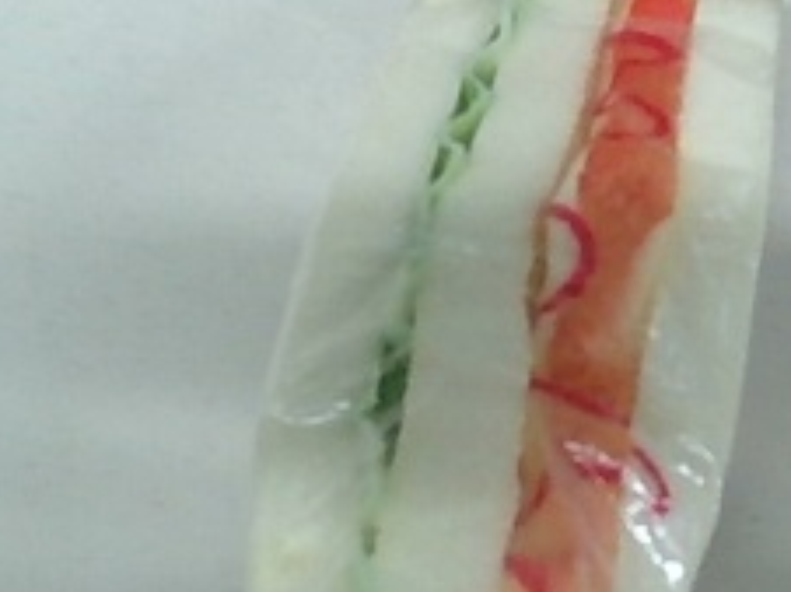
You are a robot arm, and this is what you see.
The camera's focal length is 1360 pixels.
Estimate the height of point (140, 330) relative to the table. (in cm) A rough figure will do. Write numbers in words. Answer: zero centimetres
